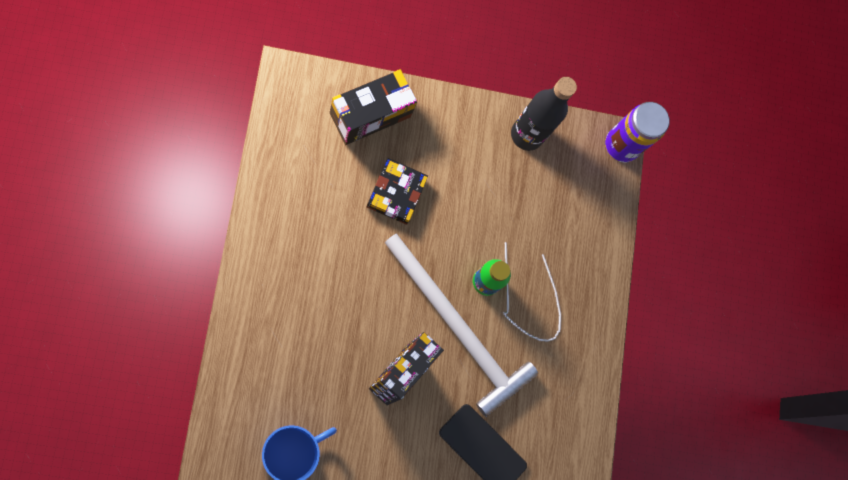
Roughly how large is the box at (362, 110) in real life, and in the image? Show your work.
Physical span: about 13.3 cm
Edge pixels: (334, 123), (410, 91)
Apparent span = sqrt((410 - 334)^2 + (123 - 91)^2) = 82 px
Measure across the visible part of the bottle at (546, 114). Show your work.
Physical span: about 5.8 cm
Edge pixels: (530, 101), (559, 124)
Apparent span = sqrt((559 - 530)^2 + (124 - 101)^2) = 37 px
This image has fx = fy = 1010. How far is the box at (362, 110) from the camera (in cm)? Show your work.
Depth = focal length * physical span / apparent span = 1010 * 13.3 / 82 = 163.8 cm
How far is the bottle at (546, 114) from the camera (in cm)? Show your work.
Depth = focal length * physical span / apparent span = 1010 * 5.8 / 37 = 158.3 cm
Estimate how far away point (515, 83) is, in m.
2.735
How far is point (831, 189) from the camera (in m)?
2.816
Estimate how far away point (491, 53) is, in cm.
274.3
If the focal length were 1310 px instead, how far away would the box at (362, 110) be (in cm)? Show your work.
Depth = focal length * physical span / apparent span = 1310 * 13.3 / 82 = 212.5 cm
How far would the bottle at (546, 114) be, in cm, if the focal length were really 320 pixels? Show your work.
Depth = focal length * physical span / apparent span = 320 * 5.8 / 37 = 50.2 cm
